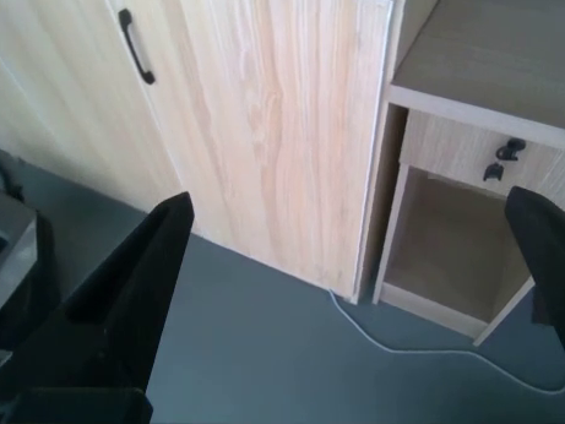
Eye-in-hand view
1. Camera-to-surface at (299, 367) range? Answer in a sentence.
The z-distance from the camera to the surface at (299, 367) is 1.045 m.
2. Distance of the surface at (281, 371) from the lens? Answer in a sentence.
From the lens, the surface at (281, 371) is about 1.041 m away.
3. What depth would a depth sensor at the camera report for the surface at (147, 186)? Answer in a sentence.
From where the picture was taken, the surface at (147, 186) is about 1.176 m away.
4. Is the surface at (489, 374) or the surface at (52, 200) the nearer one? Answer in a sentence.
Comparing the surface at (489, 374) and the surface at (52, 200), the smaller distance from the camera belongs to the surface at (489, 374).
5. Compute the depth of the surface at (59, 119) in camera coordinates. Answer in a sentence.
The range from the camera to the surface at (59, 119) is 1.144 m.
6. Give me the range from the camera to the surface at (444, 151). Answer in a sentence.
The camera sees the surface at (444, 151) at a depth of 0.580 m.
